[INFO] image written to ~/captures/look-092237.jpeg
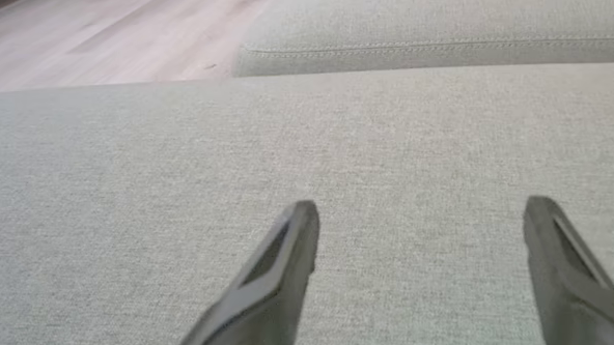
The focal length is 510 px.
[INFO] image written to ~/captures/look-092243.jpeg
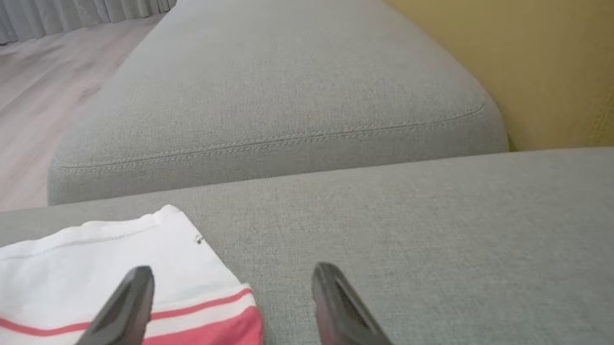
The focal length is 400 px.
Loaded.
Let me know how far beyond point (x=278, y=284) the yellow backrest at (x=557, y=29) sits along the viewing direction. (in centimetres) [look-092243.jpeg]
Approximately 27.4cm.
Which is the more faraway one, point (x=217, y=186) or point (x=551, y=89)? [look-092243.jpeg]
Point (x=551, y=89).
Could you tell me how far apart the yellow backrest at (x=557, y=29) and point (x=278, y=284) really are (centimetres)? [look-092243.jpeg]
Approximately 42.1cm.
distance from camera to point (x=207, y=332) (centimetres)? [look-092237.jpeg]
Approximately 7.9cm.
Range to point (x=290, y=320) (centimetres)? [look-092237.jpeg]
Approximately 8.9cm.
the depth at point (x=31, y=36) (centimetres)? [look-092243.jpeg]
Approximately 321.2cm.
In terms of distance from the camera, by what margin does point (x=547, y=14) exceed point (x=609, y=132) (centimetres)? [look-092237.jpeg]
Approximately 25.5cm.
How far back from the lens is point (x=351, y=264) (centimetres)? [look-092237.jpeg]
Approximately 21.3cm.
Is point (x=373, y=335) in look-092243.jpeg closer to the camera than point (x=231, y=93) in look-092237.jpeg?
Yes.
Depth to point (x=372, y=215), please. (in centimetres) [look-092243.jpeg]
Approximately 24.8cm.
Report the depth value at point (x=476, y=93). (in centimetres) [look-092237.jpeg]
Approximately 33.2cm.
